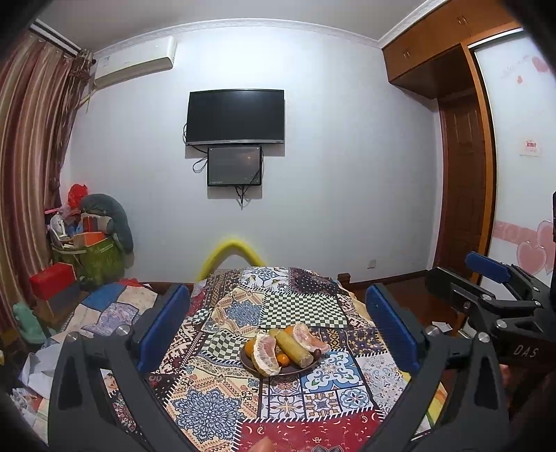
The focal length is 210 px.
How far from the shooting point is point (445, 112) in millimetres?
1472

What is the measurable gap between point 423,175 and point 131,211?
2705 mm

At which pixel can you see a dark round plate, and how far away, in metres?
(291, 367), 0.391 metres

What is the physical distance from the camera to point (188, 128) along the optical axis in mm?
1339

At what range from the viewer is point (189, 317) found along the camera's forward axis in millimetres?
617

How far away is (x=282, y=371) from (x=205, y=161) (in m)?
1.454

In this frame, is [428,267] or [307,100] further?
[428,267]

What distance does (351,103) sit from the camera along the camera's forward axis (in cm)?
152.8

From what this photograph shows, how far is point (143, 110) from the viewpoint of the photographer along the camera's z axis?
1.308 meters

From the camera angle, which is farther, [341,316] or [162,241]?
[162,241]

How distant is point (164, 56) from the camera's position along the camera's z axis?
1.102 meters

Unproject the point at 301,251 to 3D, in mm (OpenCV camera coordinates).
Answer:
(182, 218, 1716)

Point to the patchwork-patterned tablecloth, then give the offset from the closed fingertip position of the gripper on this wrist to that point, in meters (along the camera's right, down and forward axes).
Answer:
(215,399), offset (-0.119, 0.300, 0.162)

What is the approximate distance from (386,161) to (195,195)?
63.88 inches

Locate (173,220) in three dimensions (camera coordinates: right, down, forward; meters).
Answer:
(-0.809, -0.025, 1.518)

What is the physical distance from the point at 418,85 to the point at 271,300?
2.199 metres

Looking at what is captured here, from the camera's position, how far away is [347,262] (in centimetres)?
181.2

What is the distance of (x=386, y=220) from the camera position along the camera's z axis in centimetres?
178.5

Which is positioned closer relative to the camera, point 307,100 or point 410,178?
point 307,100
